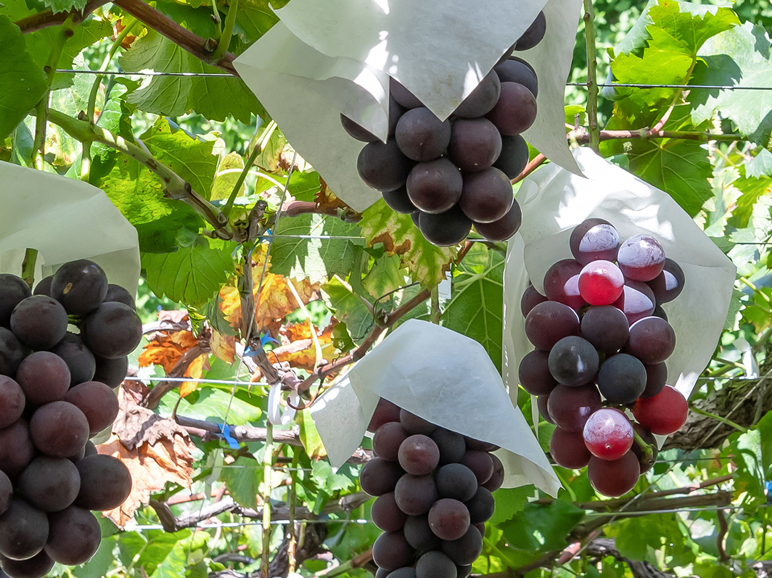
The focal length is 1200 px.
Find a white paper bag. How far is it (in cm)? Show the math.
Pixel: (630, 218)
Edge pixels: (517, 200), (725, 314)
Span in the image = √((725 − 517)² + (314 − 200)²) = 237 px
Real span ≈ 16.2 cm
Depth = focal length × real span / span in the image = 1200 × 16.2 / 237 = 82.0 cm
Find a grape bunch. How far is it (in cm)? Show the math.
Pixel: (605, 354)
Edge pixels: (605, 220), (605, 494)
Span in the image = 494 − 220 = 274 px
Real span ≈ 17.3 cm
Depth = focal length × real span / span in the image = 1200 × 17.3 / 274 = 75.8 cm
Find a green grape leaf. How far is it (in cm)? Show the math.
Pixel: (185, 87)
Edge pixels: (121, 56), (261, 114)
Span in the image = √((261 − 121)² + (114 − 56)²) = 152 px
Real span ≈ 14.4 cm
Depth = focal length × real span / span in the image = 1200 × 14.4 / 152 = 113.7 cm
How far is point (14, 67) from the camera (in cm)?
81.8
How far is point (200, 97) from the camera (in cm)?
109.7
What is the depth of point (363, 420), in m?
0.85
